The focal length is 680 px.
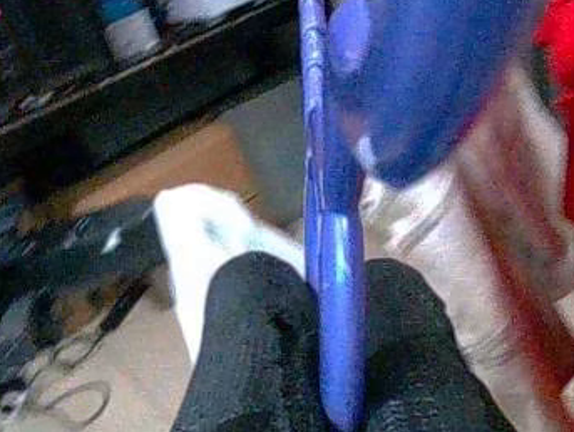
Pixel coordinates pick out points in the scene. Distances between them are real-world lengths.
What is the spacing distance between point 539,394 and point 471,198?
0.204 metres

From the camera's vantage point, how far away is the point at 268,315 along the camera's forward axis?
75mm

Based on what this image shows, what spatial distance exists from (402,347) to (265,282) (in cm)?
1.8

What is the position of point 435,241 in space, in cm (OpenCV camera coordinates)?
(12.4, 2.2, 57.2)

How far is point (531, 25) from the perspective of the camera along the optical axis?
0.061m

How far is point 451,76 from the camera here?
0.211 feet

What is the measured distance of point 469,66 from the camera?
0.063 metres

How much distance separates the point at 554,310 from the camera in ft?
2.283

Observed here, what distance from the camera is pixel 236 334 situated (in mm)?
73

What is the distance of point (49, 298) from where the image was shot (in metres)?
0.272

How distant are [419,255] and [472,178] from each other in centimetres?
8.3

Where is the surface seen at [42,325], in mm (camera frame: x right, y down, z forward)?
(-99, 44, 272)

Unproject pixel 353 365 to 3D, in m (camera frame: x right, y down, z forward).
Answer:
(0.007, 0.015, 0.067)

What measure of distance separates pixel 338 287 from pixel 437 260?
0.526 m

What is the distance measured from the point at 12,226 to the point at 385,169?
22.7 cm

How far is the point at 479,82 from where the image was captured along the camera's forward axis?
65 millimetres

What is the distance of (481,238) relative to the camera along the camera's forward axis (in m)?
0.592
